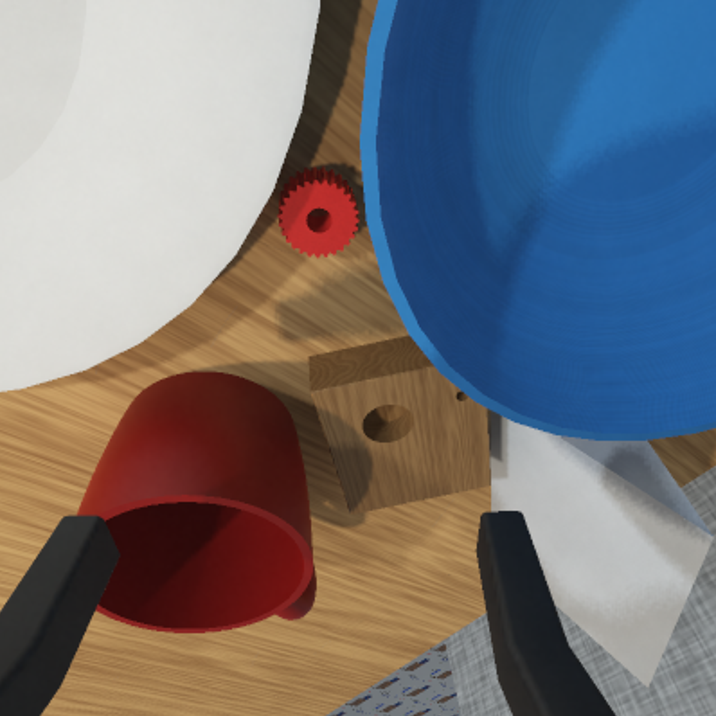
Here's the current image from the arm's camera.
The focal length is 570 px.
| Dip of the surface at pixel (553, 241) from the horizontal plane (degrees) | 35 |
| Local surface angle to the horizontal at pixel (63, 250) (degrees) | 21 |
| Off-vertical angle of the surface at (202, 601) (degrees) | 1 |
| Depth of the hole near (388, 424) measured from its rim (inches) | 0.4 |
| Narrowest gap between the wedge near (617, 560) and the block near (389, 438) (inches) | 0.2 |
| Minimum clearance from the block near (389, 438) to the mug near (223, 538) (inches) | 0.4 |
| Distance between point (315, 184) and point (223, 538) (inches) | 5.7 |
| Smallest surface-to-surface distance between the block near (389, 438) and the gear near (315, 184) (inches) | 1.7 |
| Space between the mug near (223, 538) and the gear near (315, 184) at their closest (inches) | 2.2 |
